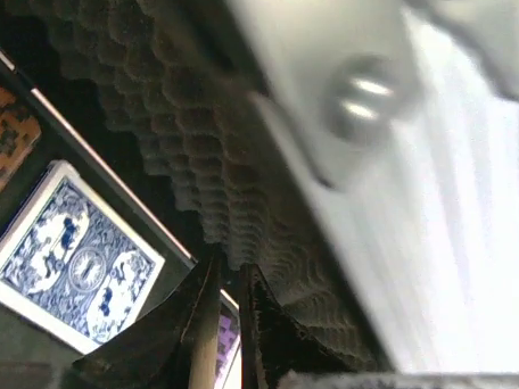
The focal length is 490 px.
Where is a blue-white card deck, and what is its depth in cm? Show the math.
Position in the image: (68, 270)
Endpoints: (34, 323), (114, 211)
Size in the image = √((114 − 34)² + (323 − 211)²) = 138 px
Physical size ≈ 6.5 cm
Distance from the camera = focal length × physical size / size in the image = 490 × 6.5 / 138 = 23.1 cm
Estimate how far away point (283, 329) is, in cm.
9.1
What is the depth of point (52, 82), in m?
0.23
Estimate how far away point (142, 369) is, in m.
0.07
